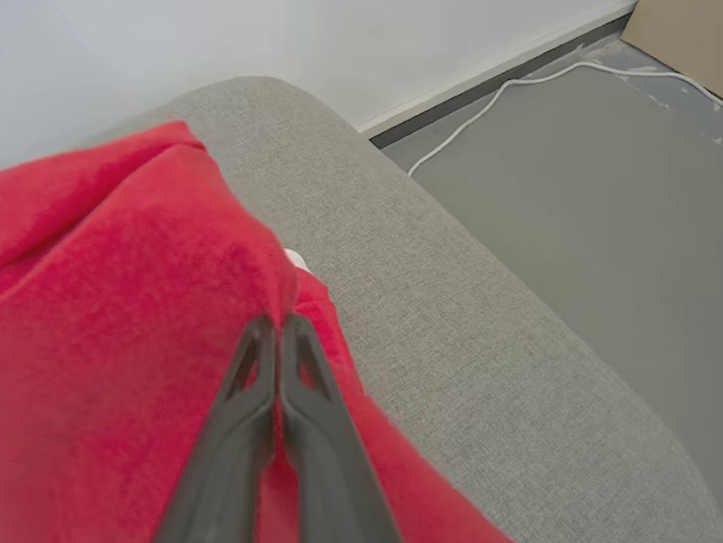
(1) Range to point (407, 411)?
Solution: 24.6 cm
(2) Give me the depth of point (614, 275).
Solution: 64.5 cm
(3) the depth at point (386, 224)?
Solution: 31.4 cm
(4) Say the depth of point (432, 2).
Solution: 65.7 cm
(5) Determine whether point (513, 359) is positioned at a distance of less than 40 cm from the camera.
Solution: yep
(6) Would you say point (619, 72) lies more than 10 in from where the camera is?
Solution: yep
